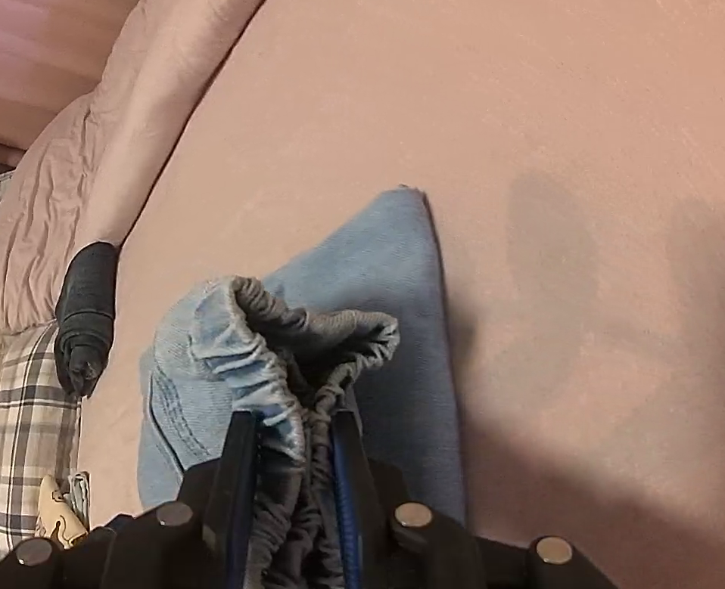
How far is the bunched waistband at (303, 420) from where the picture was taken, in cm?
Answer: About 11.6 centimetres.
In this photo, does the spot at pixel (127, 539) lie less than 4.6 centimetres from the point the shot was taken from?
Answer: Nope.
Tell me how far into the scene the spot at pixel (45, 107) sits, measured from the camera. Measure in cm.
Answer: About 126.6 centimetres.
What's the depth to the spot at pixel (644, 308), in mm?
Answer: About 114 millimetres.
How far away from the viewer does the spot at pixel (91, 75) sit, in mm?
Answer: About 1222 millimetres.
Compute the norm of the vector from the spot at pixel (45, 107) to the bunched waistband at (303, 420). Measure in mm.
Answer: About 1733 millimetres.
